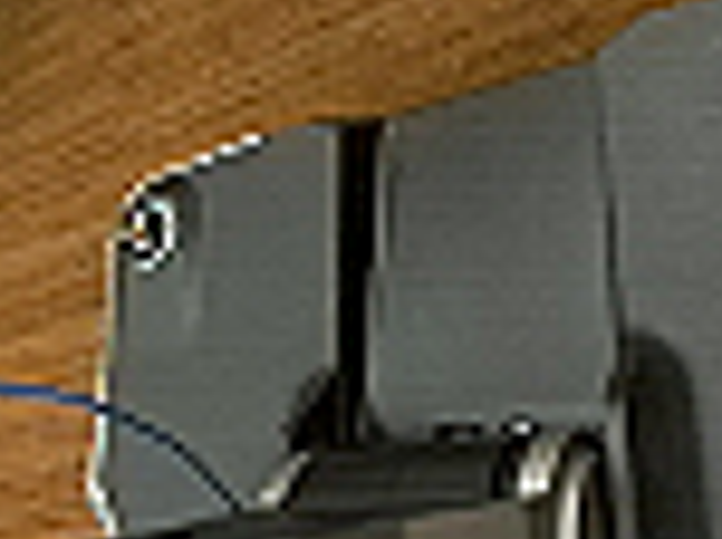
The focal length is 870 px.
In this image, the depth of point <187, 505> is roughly 0.620 m.
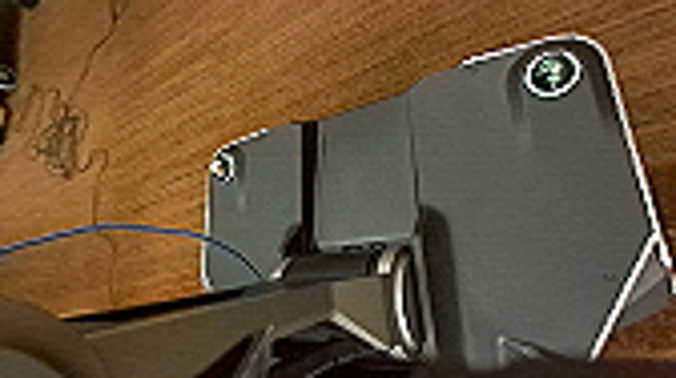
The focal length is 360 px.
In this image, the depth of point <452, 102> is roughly 0.480 m.
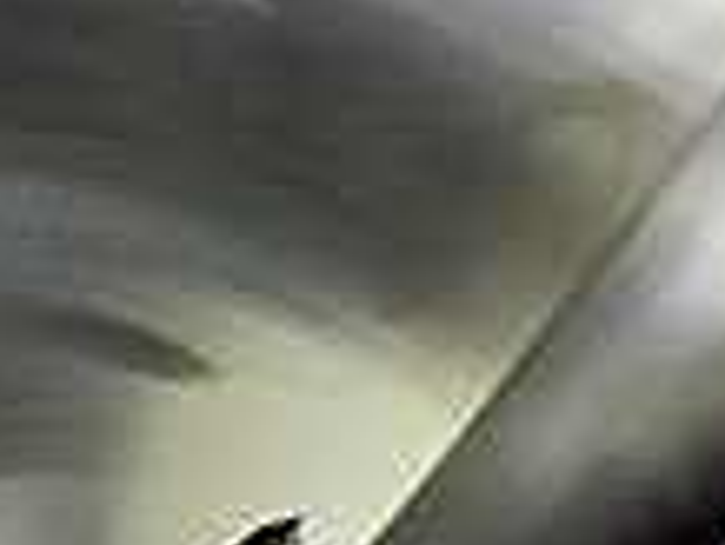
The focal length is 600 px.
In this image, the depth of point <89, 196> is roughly 0.114 m.
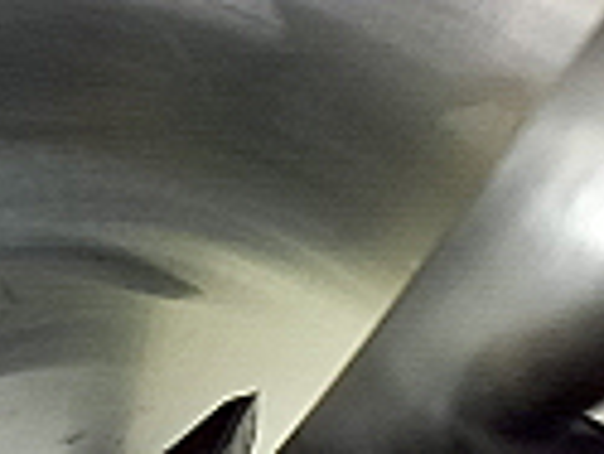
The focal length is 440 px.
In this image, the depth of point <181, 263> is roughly 0.142 m.
